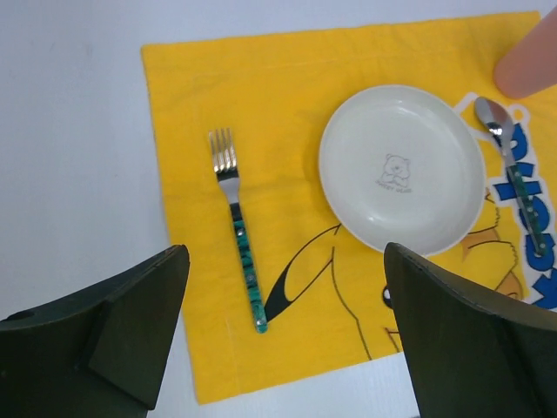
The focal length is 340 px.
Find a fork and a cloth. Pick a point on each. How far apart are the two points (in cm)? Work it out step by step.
Fork: at (224, 165), depth ≈ 36.8 cm
Cloth: at (273, 87), depth ≈ 39.5 cm
Gap in the image plane ≈ 10.7 cm
Depth gap = 39.5 − 36.8 = 2.7 cm
Straight-line distance = √(gap in the image plane² + depth gap²) = √(10.7² + 2.7²) = 11.0 cm
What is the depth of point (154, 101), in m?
0.371
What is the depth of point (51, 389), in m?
0.066
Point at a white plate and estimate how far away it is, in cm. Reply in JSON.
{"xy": [403, 169], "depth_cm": 39.9}
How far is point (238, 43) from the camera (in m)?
0.399
